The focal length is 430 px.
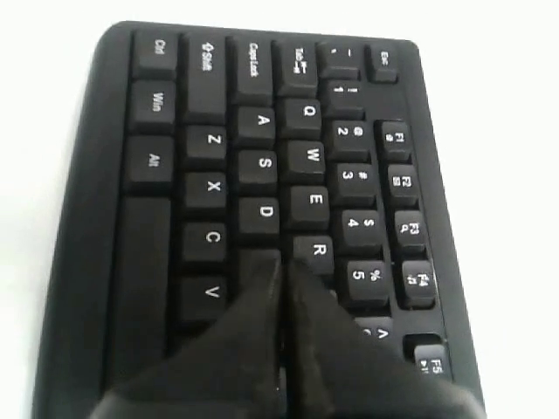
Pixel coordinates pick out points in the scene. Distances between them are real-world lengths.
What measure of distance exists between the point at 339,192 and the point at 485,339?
0.280ft

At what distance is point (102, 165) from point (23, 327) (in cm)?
6.0

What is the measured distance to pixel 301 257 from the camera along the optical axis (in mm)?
151

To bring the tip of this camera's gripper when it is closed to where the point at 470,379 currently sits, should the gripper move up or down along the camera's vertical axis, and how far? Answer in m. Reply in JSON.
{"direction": "down", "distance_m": 0.030}

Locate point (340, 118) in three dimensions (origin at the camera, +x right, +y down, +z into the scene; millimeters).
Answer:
(25, -30, 175)

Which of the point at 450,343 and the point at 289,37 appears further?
the point at 289,37

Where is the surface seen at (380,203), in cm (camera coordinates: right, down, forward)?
(3.9, 0.5, 16.5)

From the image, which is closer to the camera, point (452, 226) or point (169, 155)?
point (169, 155)

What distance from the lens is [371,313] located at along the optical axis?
15.0 centimetres

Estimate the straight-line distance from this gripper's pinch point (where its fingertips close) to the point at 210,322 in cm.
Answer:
3.2

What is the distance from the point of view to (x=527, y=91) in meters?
0.221

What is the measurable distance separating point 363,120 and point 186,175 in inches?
2.98

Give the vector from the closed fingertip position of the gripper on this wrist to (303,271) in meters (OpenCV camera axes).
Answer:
(0.004, -0.014, -0.014)

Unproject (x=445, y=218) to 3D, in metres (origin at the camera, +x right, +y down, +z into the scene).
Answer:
(0.064, 0.010, 0.167)

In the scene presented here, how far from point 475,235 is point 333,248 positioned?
0.074 m

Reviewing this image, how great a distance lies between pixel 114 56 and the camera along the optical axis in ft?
0.558

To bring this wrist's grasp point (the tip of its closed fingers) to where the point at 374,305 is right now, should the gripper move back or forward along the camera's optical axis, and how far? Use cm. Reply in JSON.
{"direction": "forward", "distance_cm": 3.1}

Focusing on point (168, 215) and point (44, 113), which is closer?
point (168, 215)

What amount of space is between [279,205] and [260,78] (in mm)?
53

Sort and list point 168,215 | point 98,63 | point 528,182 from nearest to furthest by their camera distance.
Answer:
point 168,215 < point 98,63 < point 528,182

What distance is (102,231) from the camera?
0.146 meters

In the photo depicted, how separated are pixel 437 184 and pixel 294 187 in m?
0.059

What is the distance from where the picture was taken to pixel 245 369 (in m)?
0.062

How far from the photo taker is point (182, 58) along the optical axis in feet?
0.566

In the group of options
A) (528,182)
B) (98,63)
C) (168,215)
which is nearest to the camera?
(168,215)

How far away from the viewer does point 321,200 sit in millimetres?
159

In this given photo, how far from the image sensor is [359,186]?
163mm
